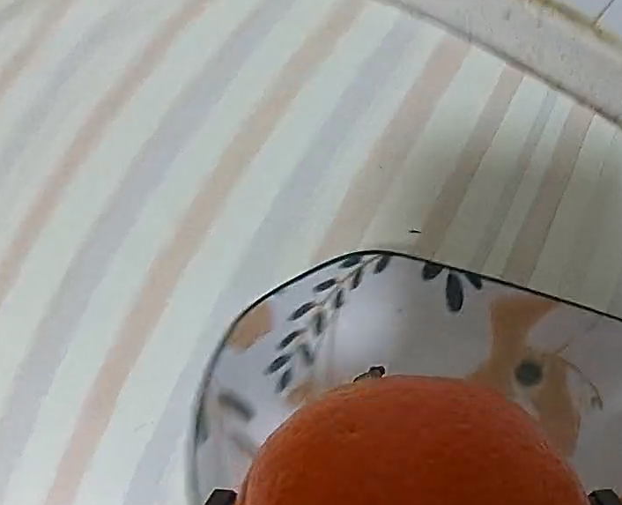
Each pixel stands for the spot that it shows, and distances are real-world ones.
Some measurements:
1. What's the distance between the point at [193, 36] and the point at [540, 60]?
191 millimeters
2. What's the distance between the point at [176, 480] and the point at [608, 271]?
232 millimeters
3. What's the distance between the point at [79, 394] and the point at [568, 37]?
295 millimeters
4. Depth comparison between the point at [608, 271] and the point at [176, 480]: which is farther?
The point at [608, 271]
5. Work out how far the point at [540, 60] is from the camera's viewpoint.
271 millimeters
6. Tell me how far into the scene the point at [79, 394] sits, measured from the camera.
222 millimeters
7. What is the depth value of the point at [568, 37]?
247 millimeters
